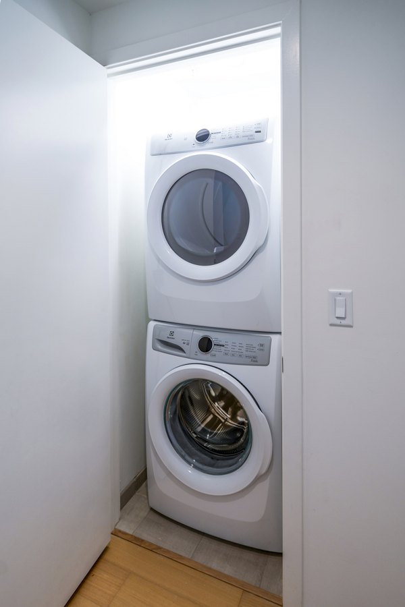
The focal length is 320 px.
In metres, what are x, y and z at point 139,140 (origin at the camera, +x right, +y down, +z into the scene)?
(-0.34, -0.89, 1.76)

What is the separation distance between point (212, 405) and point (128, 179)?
120 cm

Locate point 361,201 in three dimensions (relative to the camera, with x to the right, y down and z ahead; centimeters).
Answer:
(50, -32, 100)

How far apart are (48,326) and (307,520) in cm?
111

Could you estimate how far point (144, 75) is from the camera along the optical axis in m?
1.34

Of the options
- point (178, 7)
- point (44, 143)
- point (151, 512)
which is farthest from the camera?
point (151, 512)

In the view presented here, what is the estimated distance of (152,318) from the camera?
152cm

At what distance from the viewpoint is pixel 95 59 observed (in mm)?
1361

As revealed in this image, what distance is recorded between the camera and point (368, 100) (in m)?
0.98

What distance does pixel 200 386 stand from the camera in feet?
4.97

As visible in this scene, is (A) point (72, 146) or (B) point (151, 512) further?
(B) point (151, 512)

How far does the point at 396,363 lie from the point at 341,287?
286 millimetres

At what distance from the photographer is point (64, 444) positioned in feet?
3.72

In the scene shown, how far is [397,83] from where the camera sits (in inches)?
37.2

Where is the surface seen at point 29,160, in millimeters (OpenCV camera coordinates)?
(-510, -422, 948)

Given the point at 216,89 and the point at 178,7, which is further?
the point at 216,89

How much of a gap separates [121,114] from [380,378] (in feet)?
5.34

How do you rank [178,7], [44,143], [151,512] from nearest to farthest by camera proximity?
[44,143], [178,7], [151,512]

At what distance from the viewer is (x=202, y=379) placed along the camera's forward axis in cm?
143

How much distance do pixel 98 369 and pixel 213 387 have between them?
0.52 m

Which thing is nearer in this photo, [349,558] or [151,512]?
[349,558]

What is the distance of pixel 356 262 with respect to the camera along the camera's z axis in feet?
3.34

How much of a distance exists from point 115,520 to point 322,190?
1705 millimetres
